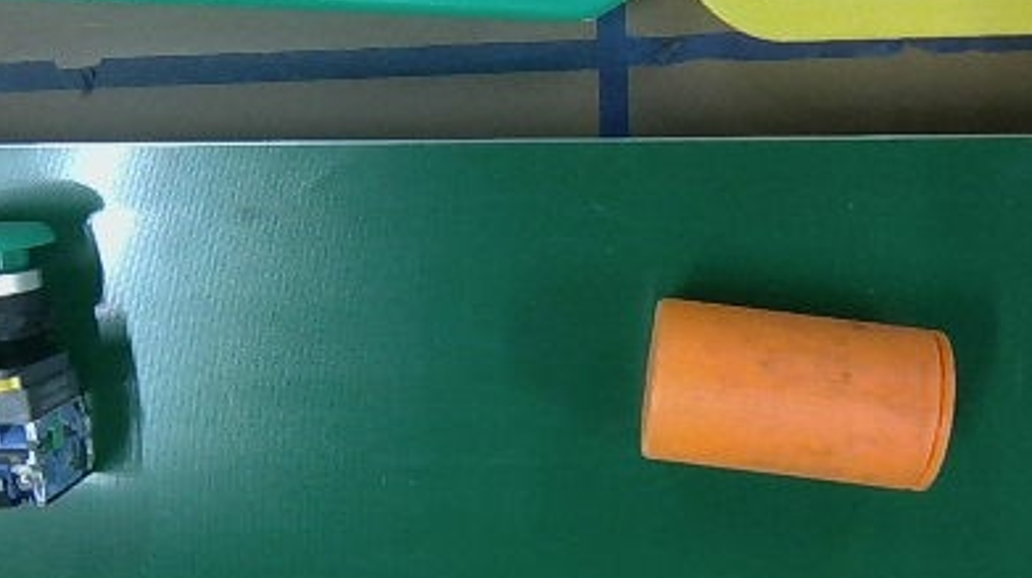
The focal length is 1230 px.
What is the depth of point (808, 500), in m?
0.370
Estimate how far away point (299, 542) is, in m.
0.372
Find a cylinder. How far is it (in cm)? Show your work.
Position in the image: (756, 391)
Opposite edges: (649, 377), (950, 414)
Span in the image = sqrt((950 - 649)**2 + (414 - 377)**2) = 303 px
Actual span ~ 8.2 cm
Distance = focal length * actual span / span in the image = 1230 * 8.2 / 303 = 33.3 cm
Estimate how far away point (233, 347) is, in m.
0.364
